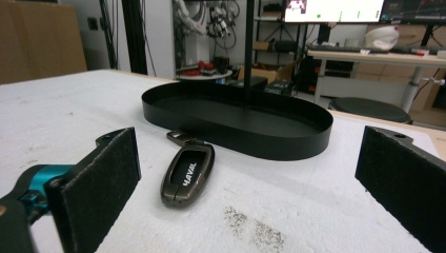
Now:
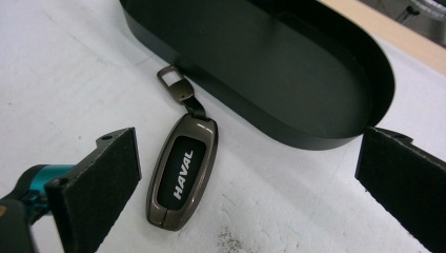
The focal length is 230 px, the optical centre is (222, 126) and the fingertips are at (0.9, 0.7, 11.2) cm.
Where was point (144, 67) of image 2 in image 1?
[157, 134]
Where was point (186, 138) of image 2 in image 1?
[190, 152]
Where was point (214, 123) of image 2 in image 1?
[210, 146]
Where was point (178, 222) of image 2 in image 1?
[187, 194]
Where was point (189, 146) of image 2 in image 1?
[193, 160]
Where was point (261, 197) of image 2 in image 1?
[257, 188]
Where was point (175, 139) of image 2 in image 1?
[181, 153]
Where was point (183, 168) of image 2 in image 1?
[189, 170]
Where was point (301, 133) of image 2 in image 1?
[283, 140]
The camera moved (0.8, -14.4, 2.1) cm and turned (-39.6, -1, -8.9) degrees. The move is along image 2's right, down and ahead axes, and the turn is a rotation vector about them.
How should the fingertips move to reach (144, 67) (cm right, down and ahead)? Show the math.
In image 1: (157, 134)
Lens distortion: small
Corrected for the turn = (157, 134) rotated by (39.6, 1, 8.9) degrees = (158, -65)
Parallax in y = -65 − 67 = -132 px
Pixels from centre = -65 − 126 = -191 px
Depth = (focal length × move down − pixels from centre × move ahead) / parallax = (230 × (-14.4) − (-191) × 2.1) / (-132) = (-3312 − (-401.1)) / (-132) = -2910.9 / (-132) = 22.1 cm
Right of the camera = (x − centre x) × depth / focal length = (144 − 222) × 22.1 / 230 = -7.5 cm
Down from the camera = (y − centre y) × depth / focal length = (67 − 126) × 22.1 / 230 = -5.7 cm
Offset = (right, down, depth) − fingertips = (-7.5, -5.7, 22.1) − (0.9, 0.7, 11.2) = (-8.4, -6.4, 10.9) cm
Between the fingers? no
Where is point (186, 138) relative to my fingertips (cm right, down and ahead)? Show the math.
In image 1: (190, 152)
Lens distortion: small
Corrected for the turn = (190, 152) rotated by (39.6, 1, 8.9) degrees = (199, -30)
Parallax in y = -30 − 138 = -168 px
Pixels from centre = -30 − 126 = -156 px
Depth = (focal length × move down − pixels from centre × move ahead) / parallax = (230 × (-14.4) − (-156) × 2.1) / (-168) = (-3312 − (-327.6)) / (-168) = -2984.4 / (-168) = 17.8 cm
Right of the camera = (x − centre x) × depth / focal length = (186 − 222) × 17.8 / 230 = -2.8 cm
Down from the camera = (y − centre y) × depth / focal length = (138 − 126) × 17.8 / 230 = 0.9 cm
Offset = (right, down, depth) − fingertips = (-2.8, 0.9, 17.8) − (0.9, 0.7, 11.2) = (-3.7, 0.2, 6.6) cm
Between the fingers? no
